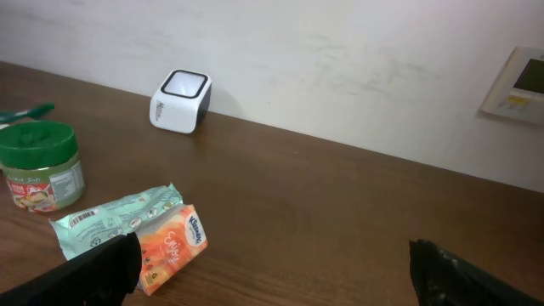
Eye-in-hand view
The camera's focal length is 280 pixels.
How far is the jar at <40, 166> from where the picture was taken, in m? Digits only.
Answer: 0.277
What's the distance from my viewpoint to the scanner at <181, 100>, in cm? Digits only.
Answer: 50.9
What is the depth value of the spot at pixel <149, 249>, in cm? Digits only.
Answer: 23.8
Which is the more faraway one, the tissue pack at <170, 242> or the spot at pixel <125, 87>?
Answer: spot at pixel <125, 87>
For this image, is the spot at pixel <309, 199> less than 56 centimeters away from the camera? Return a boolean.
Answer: True
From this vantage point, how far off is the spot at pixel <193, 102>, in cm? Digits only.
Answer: 51.1
